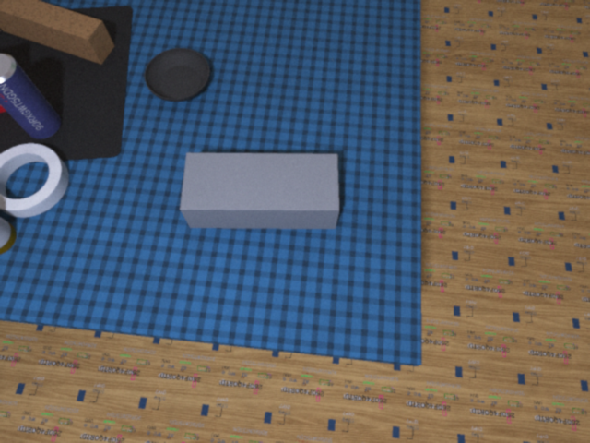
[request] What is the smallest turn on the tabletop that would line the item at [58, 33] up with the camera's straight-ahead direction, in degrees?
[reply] 68
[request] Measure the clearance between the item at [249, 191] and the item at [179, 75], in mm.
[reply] 124
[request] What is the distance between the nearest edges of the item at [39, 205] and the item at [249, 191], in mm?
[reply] 190
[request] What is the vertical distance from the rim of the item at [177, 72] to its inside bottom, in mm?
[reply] 21
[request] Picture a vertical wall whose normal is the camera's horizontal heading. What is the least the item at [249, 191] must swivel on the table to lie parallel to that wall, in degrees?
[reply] 0
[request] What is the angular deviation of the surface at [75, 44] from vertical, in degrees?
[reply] 0
